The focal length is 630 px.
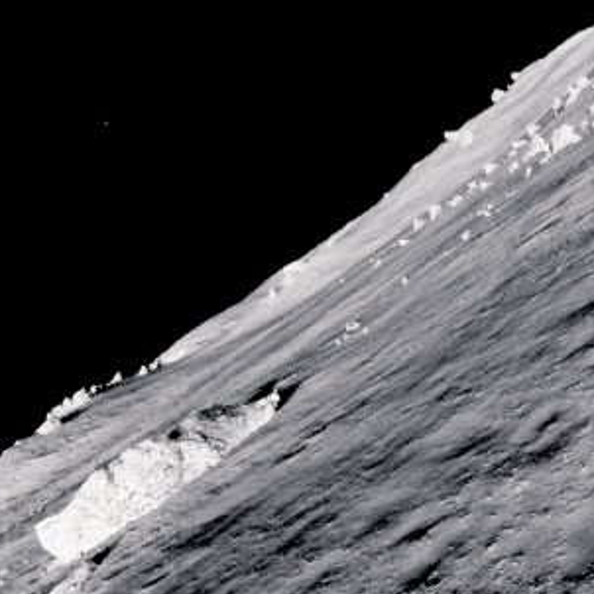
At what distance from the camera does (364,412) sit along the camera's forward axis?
15044 millimetres

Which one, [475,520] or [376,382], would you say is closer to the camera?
[475,520]

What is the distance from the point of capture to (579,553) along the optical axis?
5173mm

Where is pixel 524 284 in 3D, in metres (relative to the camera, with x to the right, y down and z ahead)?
(5.79, -0.28, 15.52)

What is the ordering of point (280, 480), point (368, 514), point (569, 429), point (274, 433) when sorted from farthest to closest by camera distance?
point (274, 433) > point (280, 480) > point (368, 514) > point (569, 429)

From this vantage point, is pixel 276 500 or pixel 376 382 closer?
pixel 276 500

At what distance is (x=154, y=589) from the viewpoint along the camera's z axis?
42.7 ft

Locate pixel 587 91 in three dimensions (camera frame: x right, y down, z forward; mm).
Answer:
(30962, -21513, 66044)

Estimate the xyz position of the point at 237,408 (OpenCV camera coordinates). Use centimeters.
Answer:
(-236, 469, 2604)

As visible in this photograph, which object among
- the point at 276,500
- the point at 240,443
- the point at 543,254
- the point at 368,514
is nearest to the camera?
the point at 368,514

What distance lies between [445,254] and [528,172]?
1488 centimetres

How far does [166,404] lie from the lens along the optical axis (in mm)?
69620

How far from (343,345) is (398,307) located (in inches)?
133

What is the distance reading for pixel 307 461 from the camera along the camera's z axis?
14568 millimetres

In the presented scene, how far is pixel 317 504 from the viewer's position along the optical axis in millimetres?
11156

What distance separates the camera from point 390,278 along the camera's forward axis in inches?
1641

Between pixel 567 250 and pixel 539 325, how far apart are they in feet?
15.5

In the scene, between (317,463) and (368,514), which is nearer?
(368,514)

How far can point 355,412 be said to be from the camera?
15702mm

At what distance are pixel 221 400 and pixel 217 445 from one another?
1845 cm

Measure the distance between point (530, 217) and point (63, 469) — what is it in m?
61.1

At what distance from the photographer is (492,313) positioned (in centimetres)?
1505

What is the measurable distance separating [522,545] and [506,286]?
1176 centimetres
